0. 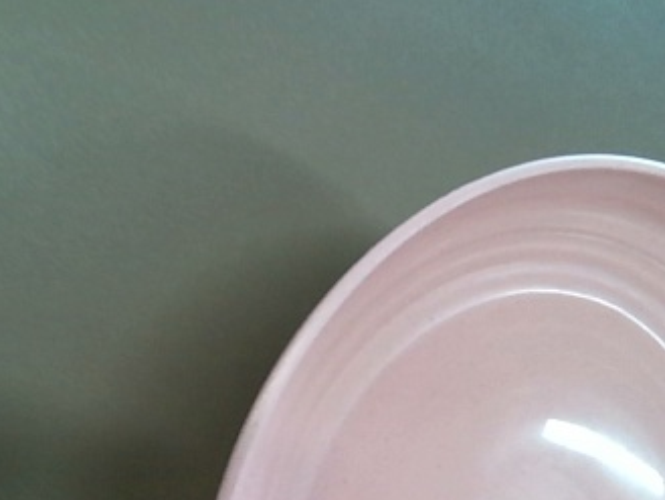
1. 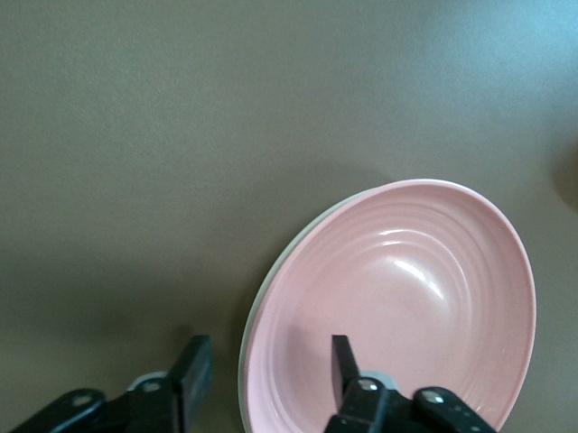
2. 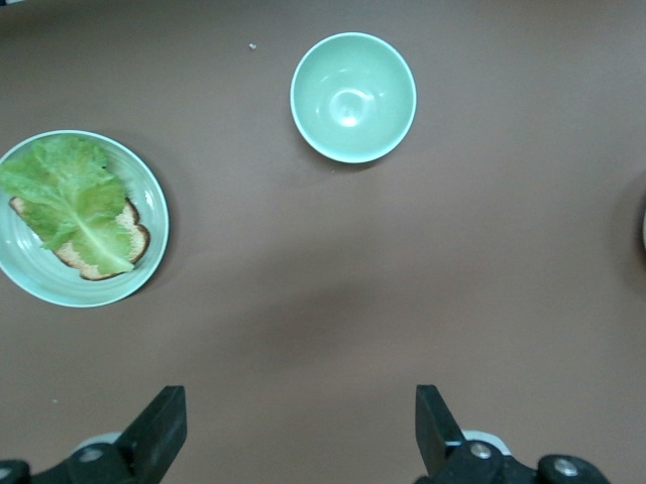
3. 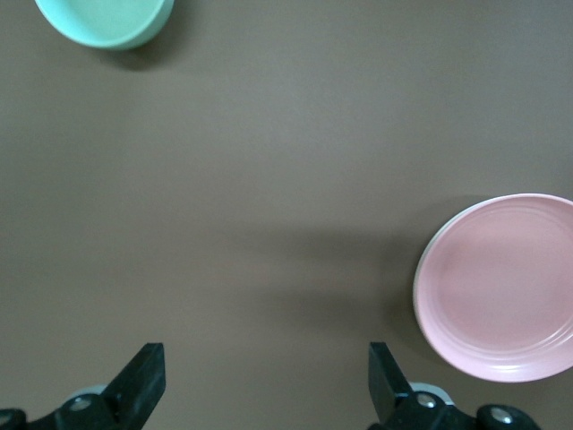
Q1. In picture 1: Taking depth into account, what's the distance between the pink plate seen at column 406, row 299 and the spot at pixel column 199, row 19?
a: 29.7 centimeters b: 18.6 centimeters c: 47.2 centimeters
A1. b

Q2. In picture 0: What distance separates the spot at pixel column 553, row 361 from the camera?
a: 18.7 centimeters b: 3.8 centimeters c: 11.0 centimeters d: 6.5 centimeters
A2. a

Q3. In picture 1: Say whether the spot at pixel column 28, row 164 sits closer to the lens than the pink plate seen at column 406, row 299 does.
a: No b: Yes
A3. b

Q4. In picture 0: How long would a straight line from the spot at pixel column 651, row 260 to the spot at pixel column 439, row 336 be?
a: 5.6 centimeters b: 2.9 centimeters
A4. a

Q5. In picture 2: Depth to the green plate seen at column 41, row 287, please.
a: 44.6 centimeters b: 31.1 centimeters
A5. a

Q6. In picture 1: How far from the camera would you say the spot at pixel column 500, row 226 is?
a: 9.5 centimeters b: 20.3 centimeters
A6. b

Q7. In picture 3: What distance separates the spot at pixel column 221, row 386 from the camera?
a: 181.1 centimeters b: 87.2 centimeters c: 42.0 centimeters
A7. c

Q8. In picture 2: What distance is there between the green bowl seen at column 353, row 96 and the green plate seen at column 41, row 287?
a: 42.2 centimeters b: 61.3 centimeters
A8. a

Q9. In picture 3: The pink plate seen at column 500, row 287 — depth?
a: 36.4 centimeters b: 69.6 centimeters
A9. a

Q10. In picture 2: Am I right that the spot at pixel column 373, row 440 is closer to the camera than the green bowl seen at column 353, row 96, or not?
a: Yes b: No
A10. b

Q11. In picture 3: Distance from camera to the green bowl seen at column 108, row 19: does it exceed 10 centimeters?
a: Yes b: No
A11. a

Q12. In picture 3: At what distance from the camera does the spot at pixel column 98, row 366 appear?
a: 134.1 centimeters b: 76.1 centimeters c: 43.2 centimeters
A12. c

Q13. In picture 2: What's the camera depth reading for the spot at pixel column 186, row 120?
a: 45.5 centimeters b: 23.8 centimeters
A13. a

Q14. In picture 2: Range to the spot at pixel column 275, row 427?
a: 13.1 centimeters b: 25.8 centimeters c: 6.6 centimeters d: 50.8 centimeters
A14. d

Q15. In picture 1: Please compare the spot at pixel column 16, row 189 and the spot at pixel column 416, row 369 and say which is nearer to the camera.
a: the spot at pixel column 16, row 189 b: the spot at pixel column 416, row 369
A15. a

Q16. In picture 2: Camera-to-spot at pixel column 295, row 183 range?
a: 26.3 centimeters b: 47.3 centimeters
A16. b

